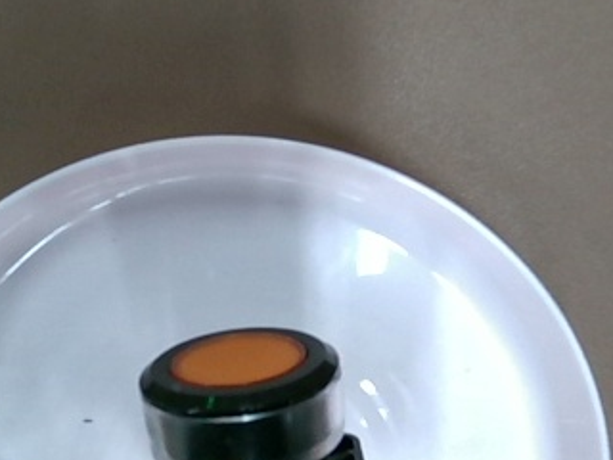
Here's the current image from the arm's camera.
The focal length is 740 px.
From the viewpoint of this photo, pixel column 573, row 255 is 0.187 metres away.
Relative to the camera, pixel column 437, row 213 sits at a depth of 0.168 metres.
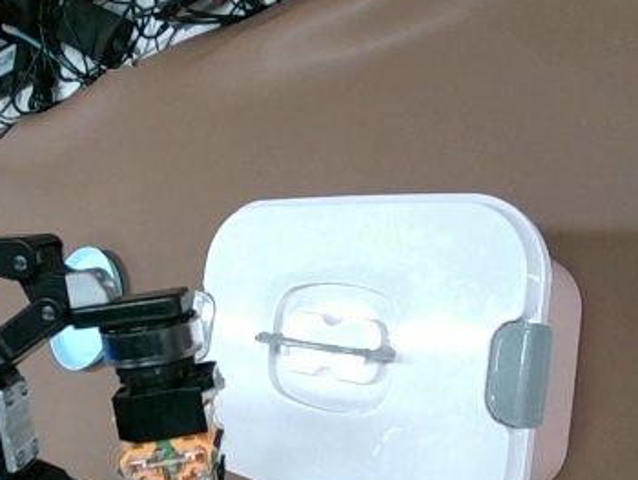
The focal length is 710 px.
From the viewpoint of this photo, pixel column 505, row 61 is 0.671 metres away.
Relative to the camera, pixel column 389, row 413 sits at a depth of 0.500 metres.
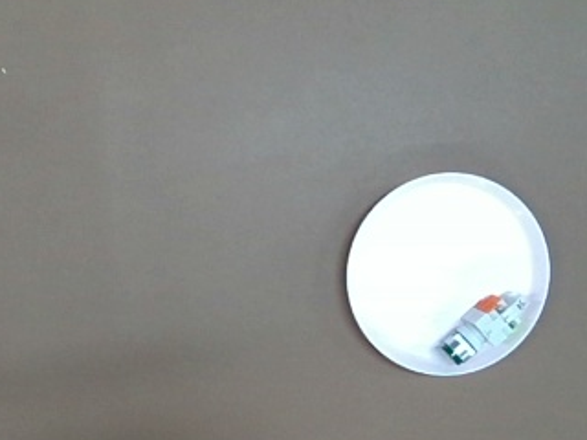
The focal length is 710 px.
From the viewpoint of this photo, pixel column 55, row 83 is 0.642 metres away.
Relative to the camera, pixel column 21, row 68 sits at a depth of 0.639 metres.
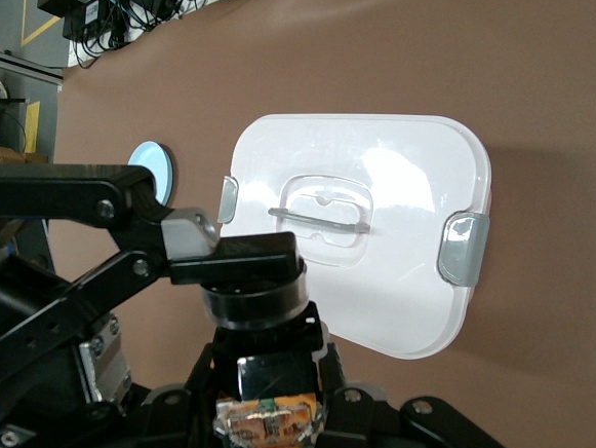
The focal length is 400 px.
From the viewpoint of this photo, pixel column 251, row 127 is 0.512 metres away.
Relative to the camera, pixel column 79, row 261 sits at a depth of 1.105 metres.
